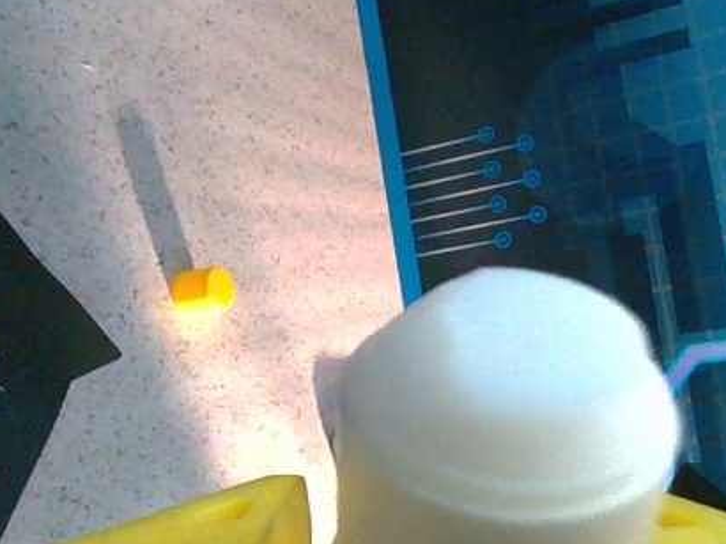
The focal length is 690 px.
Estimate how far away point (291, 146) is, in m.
0.527
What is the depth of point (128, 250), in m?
0.359
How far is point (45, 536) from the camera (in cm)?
28.9
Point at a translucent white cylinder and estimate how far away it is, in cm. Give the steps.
Position in the image: (509, 433)
Edge pixels: (338, 471), (662, 493)
Span in pixels = sqrt((662 - 338)**2 + (493 - 471)**2) = 325 px
Real span ~ 2.5 cm
Distance from the camera = focal length * real span / span in pixels = 690 * 2.5 / 325 = 5.3 cm
